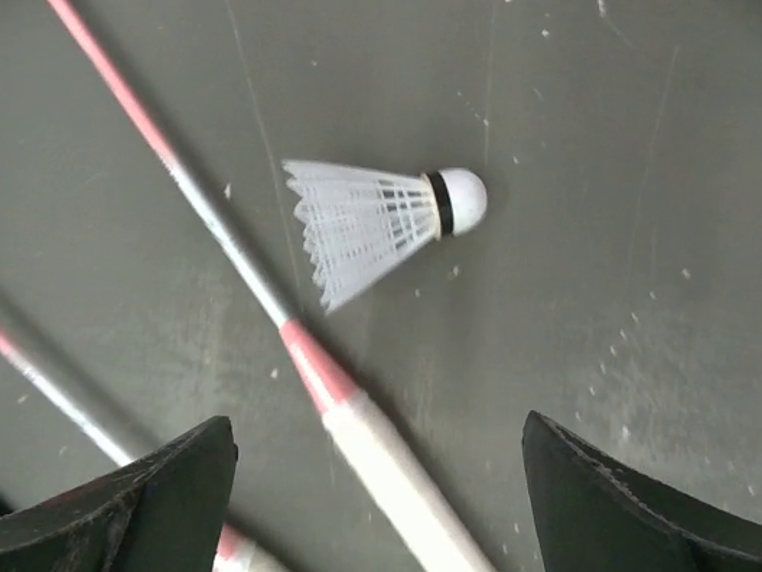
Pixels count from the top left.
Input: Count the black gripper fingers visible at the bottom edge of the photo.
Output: There are two black gripper fingers.
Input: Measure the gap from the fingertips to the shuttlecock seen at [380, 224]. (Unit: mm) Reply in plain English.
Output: The gap between the jaw tips and the shuttlecock seen at [380, 224] is about 104 millimetres.
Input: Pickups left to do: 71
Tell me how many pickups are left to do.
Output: 71 pickups
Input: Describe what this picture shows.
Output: A white shuttlecock with a black band lies on a dark, speckled surface beside pink and silver racket shafts with pale grips, with black gripper fingers at the bottom.
